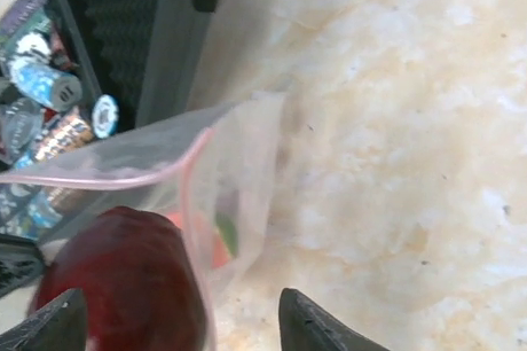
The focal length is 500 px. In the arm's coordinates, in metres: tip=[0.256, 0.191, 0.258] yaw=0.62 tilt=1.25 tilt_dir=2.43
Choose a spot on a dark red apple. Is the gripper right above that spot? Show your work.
Dark red apple: at (123, 260)
Going straight down, the gripper lands at: (391, 346)
Error right in the picture ≈ -0.034 m
Error up in the picture ≈ 0.018 m
Picture right, in the arm's axes = (cos(yaw), sin(yaw)) = (cos(0.62), sin(0.62)) = (0.814, 0.581)
Picture up, in the arm's axes = (-sin(yaw), cos(yaw)) = (-0.581, 0.814)
Move = error right * picture right + error up * picture up = -0.034 * (0.814, 0.581) + 0.018 * (-0.581, 0.814) = (-0.038, -0.005) m
Goal = tip + move = (0.256, 0.191) + (-0.038, -0.005) = (0.218, 0.186) m
Distance to move = sqrt((-0.038)^2 + (-0.005)^2) = 0.038 m
Lined up (within 0.02 m)? 0.038 >= 0.02, so no
